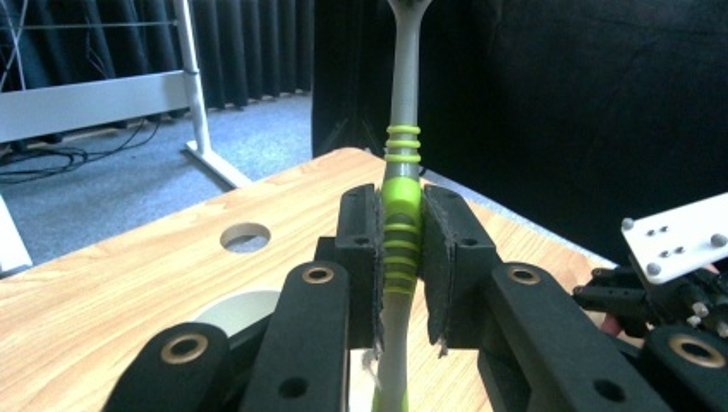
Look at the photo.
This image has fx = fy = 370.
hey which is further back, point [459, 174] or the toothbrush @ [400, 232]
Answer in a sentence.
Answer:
Measured from the camera, the farther of point [459, 174] and the toothbrush @ [400, 232] is point [459, 174].
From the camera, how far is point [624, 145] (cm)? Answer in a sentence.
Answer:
In this image, the depth of point [624, 145] is roughly 96.6 cm.
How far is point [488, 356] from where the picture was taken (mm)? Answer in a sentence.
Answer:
Point [488, 356] sits 77 mm from the camera.
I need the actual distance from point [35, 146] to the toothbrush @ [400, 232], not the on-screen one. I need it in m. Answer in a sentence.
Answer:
The distance separating point [35, 146] and the toothbrush @ [400, 232] is roughly 2.103 m.
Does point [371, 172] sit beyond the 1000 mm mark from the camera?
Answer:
no
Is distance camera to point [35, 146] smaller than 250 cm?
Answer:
yes
